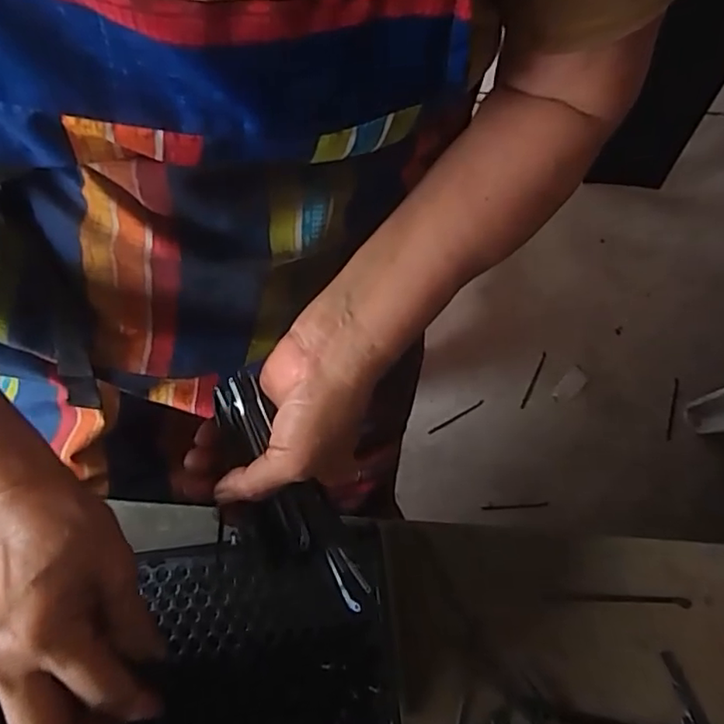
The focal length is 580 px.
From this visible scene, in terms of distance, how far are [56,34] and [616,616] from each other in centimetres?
49.2

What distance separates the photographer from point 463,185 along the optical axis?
0.328 metres

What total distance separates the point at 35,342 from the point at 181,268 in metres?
0.133

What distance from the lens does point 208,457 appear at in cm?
35.1

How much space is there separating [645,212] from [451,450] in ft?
1.815

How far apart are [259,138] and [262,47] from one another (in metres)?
0.042

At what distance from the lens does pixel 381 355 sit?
321mm

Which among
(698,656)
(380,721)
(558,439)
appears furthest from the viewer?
(558,439)

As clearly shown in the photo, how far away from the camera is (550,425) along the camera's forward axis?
97.5 cm

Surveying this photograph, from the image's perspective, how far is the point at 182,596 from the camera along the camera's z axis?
368 mm

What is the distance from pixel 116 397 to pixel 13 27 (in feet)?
1.030

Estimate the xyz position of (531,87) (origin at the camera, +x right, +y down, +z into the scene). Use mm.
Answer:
(93, -150, 318)

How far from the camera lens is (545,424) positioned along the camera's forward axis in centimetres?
97.7

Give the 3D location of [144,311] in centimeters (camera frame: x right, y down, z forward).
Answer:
(-13.8, -3.2, 36.9)

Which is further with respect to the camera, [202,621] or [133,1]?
[202,621]

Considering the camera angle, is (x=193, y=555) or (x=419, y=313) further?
(x=193, y=555)

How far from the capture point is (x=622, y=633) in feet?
1.444

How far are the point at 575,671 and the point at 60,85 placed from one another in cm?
48.2

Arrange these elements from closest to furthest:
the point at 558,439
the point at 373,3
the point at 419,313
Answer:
the point at 373,3 < the point at 419,313 < the point at 558,439

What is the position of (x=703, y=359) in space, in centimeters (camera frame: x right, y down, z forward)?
(58.6, -0.5, 99.8)

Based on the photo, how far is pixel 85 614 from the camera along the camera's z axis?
0.270 metres

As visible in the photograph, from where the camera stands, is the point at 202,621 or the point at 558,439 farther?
the point at 558,439

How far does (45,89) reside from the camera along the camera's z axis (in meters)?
0.210
